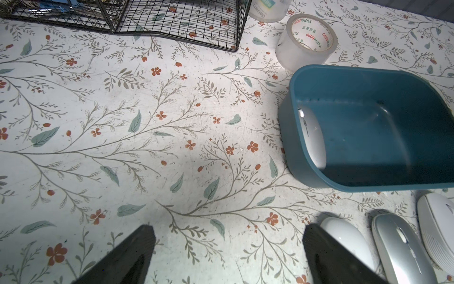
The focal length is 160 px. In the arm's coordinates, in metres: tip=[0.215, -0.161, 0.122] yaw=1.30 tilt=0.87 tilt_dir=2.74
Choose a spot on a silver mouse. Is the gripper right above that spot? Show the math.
Silver mouse: at (312, 134)
Where the gripper would land: (213, 220)
Error right in the image ≈ 0.133 m
Error up in the image ≈ 0.102 m
Image right, in the arm's axes = (cos(yaw), sin(yaw)) = (cos(1.30), sin(1.30)) = (0.267, 0.964)
Image up, in the arm's axes = (-sin(yaw), cos(yaw)) = (-0.964, 0.267)
Move = error right × image right + error up × image up = 0.133 × (0.267, 0.964) + 0.102 × (-0.964, 0.267) = (-0.063, 0.155) m
New position = tip + move = (0.215, -0.161) + (-0.063, 0.155) = (0.152, -0.006) m
Length of the move = √((-0.063)² + 0.155²) = 0.167 m
Lined up (within 0.02 m)? 0.167 ≥ 0.02, so no
